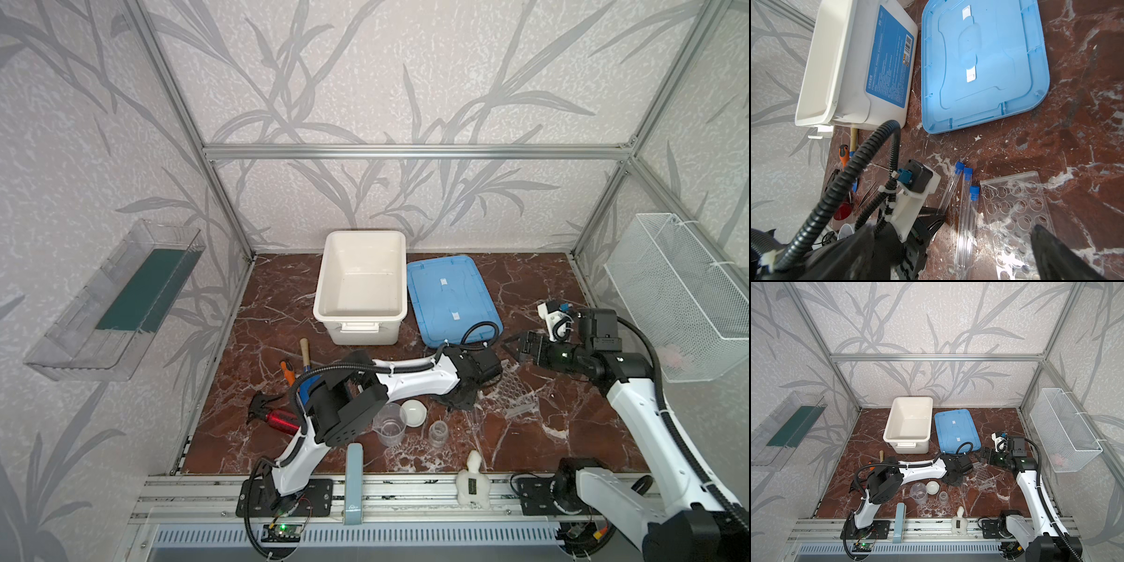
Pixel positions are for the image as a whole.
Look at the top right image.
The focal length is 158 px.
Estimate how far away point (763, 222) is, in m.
0.585
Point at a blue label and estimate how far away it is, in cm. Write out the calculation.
Position in the image: (889, 60)
Edge pixels: (884, 100), (897, 20)
Span in the image = √((897 - 884)² + (100 - 20)²) = 81 px
Physical span ≈ 18.2 cm
Distance from the camera = focal length · physical span / span in the image = 158 · 18.2 / 81 = 35.5 cm
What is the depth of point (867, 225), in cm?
9.2
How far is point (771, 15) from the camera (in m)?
0.586
